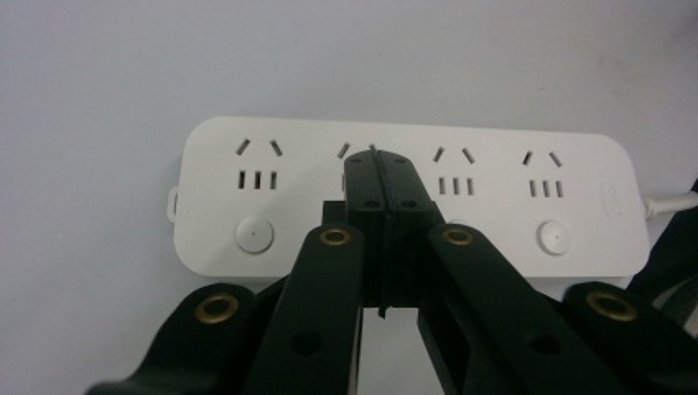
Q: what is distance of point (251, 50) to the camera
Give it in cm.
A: 19.7 cm
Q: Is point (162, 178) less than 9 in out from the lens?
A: yes
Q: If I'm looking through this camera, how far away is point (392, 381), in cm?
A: 16.1 cm
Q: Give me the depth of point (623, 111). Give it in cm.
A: 21.3 cm
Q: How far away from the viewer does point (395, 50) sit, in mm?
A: 207 mm
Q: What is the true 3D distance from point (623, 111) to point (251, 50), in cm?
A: 22.1 cm
